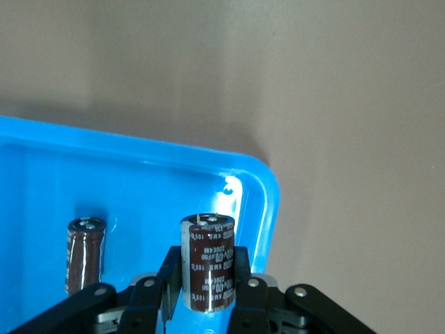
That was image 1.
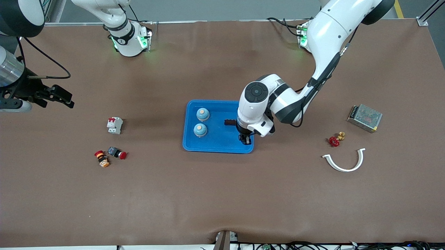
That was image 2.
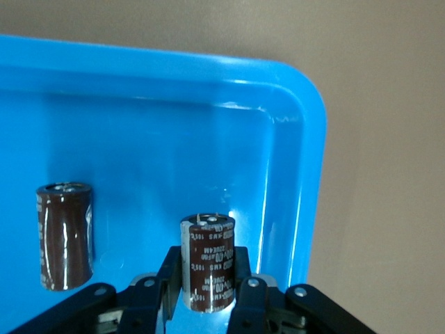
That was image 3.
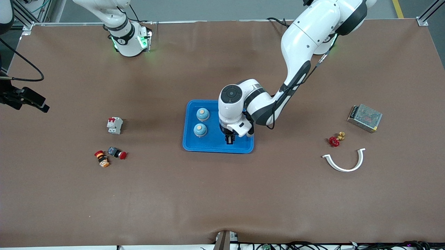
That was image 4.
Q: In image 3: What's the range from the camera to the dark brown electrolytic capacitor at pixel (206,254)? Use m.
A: 0.134 meters
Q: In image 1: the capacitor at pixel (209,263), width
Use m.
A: 0.027 meters
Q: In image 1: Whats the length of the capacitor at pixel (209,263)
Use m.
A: 0.051 meters
